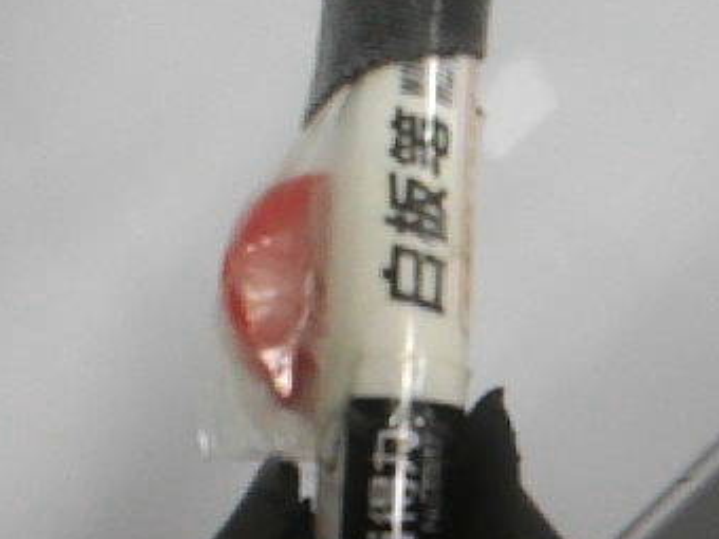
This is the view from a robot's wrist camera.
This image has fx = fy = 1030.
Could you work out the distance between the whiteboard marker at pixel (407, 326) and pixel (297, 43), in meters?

Just about 0.179 meters.

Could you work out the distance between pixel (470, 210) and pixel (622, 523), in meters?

Just about 0.359 meters.

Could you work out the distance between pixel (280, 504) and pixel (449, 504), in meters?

Just about 0.018 meters.

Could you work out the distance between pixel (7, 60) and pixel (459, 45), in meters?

Just about 0.160 meters.

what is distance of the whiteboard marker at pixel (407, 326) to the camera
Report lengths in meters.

Depth: 0.109 meters.

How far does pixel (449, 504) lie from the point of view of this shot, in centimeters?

Looks like 10.6 centimeters.

